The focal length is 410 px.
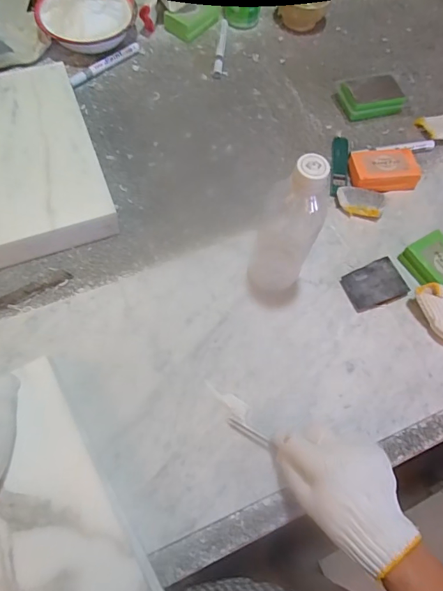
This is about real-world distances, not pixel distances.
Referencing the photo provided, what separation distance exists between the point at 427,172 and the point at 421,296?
0.801 ft

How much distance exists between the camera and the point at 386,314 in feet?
1.738

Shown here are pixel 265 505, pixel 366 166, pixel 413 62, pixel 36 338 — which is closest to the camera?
pixel 265 505

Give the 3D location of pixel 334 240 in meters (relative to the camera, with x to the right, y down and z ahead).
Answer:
(0.157, -0.076, 0.567)

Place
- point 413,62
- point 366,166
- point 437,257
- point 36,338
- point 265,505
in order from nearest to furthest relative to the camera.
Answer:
point 265,505, point 36,338, point 437,257, point 366,166, point 413,62

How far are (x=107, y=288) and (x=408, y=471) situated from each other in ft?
3.289

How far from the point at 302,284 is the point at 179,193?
0.751ft

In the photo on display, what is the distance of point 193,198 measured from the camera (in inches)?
23.80

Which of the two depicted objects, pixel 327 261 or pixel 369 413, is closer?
pixel 369 413

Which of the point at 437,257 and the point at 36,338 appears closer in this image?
the point at 36,338

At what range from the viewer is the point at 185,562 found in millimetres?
414

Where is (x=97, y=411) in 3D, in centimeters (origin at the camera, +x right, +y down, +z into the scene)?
(-14.2, 13.3, 46.7)

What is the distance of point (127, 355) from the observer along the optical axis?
497mm

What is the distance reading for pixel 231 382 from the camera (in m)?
0.485

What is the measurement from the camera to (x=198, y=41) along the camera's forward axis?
74.2cm

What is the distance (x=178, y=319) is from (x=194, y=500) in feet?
0.673

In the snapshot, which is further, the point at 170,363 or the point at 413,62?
the point at 413,62

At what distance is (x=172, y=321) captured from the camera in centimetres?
51.1

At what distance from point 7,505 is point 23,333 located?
0.614 feet

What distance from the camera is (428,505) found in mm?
899

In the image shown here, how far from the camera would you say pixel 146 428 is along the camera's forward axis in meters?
0.458

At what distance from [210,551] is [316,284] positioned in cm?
33.0

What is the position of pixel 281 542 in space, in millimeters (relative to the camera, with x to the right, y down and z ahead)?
(144, 596, 986)
